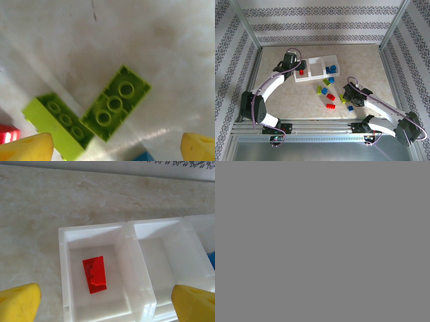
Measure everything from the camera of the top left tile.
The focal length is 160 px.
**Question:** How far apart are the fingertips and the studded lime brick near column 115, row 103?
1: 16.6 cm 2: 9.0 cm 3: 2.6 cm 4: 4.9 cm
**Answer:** 4

